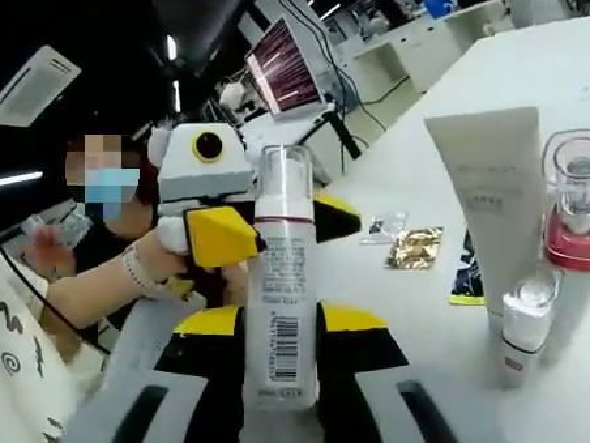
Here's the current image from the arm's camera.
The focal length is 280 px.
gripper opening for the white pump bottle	27 millimetres
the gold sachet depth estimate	290 millimetres
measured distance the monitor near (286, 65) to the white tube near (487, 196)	619 millimetres
